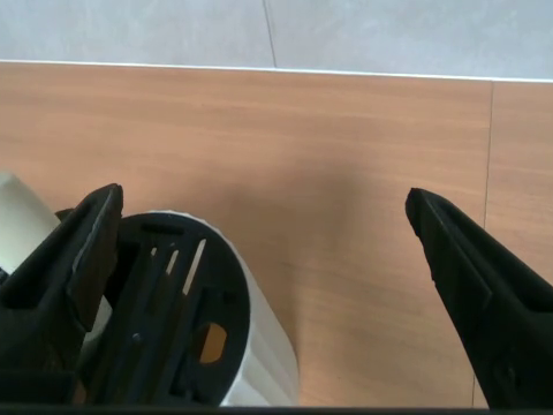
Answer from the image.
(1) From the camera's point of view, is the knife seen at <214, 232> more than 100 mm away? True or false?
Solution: I don't see the knife anywhere in the frame.
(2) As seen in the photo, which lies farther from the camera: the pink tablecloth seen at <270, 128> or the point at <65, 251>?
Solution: This photo doesn't show any pink tablecloth.
